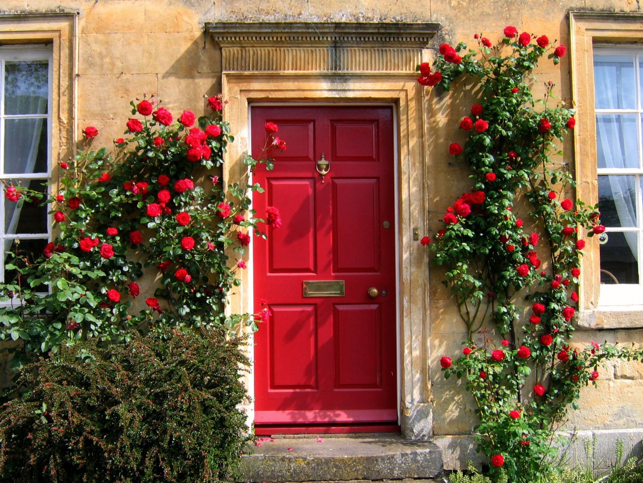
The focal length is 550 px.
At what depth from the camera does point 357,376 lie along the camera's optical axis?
4266mm

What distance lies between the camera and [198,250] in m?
3.98

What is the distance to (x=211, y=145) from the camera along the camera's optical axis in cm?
404

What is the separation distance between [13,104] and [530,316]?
4372mm

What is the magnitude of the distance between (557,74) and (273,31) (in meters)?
2.25

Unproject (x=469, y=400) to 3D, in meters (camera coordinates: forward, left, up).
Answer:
(4.14, -1.12, -1.20)

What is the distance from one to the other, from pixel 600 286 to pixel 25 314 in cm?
438

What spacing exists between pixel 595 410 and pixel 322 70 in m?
3.35

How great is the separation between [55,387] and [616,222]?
430 centimetres

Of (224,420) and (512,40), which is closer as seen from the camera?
(224,420)

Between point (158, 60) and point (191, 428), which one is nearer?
point (191, 428)

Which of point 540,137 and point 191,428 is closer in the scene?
point 191,428

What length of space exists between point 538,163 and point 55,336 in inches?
149

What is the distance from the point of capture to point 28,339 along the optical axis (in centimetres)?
379

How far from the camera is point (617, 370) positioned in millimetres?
4234

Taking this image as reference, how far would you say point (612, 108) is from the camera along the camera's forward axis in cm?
448

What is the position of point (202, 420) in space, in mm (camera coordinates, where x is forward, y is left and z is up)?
(3316, 723, -1081)

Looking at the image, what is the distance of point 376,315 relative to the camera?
429cm

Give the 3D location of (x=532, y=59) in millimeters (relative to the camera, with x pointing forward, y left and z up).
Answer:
(4168, -1607, 1383)

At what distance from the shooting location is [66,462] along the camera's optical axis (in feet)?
11.0

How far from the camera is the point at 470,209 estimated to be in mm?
4055
